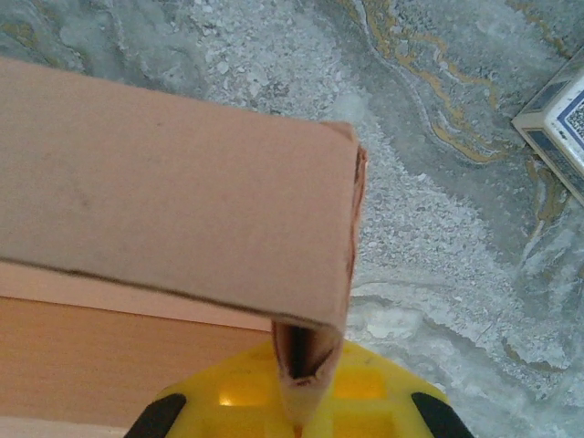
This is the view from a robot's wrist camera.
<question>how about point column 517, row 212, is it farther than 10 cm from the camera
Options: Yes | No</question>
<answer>Yes</answer>
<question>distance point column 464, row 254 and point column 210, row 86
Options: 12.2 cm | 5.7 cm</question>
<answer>12.2 cm</answer>
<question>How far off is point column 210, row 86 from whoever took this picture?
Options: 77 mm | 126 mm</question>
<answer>126 mm</answer>
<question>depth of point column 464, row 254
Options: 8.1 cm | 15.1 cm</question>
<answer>15.1 cm</answer>
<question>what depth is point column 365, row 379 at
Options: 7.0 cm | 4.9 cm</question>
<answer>7.0 cm</answer>
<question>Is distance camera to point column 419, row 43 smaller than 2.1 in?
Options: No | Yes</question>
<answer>No</answer>
